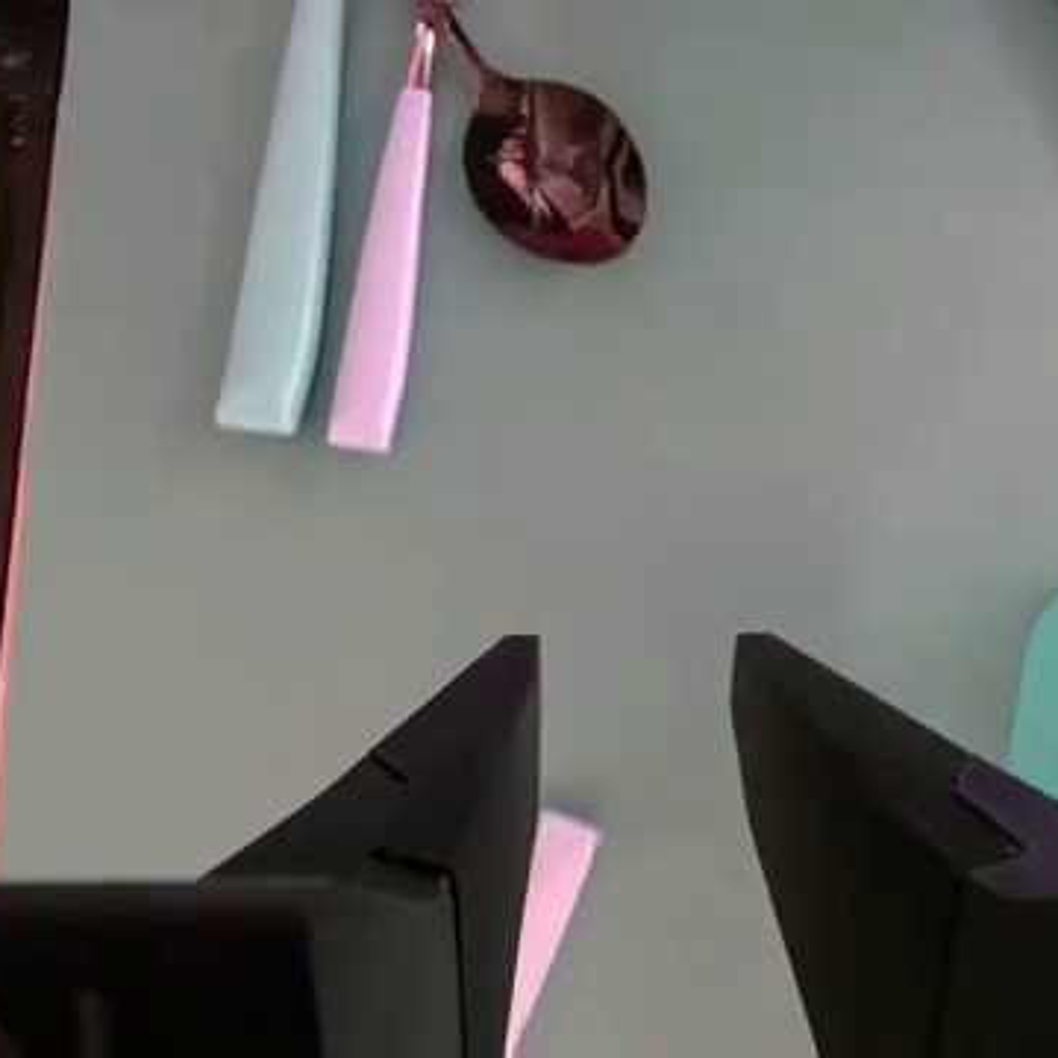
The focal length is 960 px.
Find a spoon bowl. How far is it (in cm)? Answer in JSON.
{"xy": [551, 168], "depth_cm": 22.3}
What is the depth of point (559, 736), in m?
0.223
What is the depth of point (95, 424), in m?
0.229
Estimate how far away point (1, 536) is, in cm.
22.7
